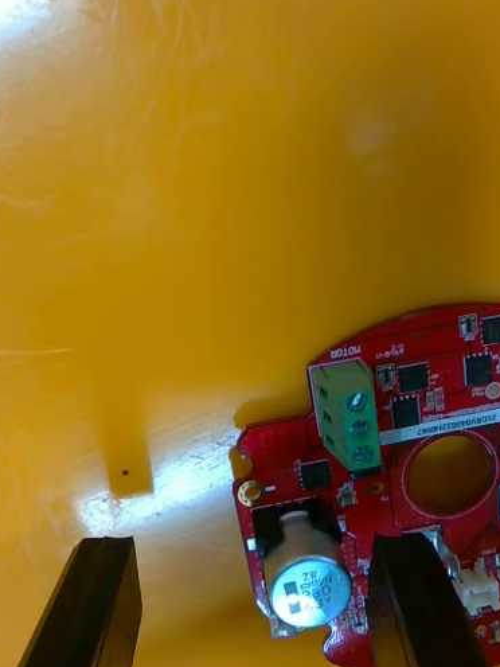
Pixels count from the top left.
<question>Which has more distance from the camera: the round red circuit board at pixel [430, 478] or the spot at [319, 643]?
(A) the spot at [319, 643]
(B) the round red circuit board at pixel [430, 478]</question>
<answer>(A)</answer>
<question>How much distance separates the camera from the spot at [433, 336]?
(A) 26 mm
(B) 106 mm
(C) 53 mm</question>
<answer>(B)</answer>
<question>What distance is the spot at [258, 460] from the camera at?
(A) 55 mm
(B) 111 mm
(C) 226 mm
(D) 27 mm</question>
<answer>(B)</answer>
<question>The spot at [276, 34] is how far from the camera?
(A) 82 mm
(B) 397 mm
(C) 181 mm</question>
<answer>(A)</answer>
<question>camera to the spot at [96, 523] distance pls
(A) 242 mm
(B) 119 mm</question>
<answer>(B)</answer>
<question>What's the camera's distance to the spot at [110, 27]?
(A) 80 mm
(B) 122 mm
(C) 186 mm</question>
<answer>(A)</answer>
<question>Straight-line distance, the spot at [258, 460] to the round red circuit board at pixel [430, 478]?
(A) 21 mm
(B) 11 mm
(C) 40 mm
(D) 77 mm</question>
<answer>(C)</answer>
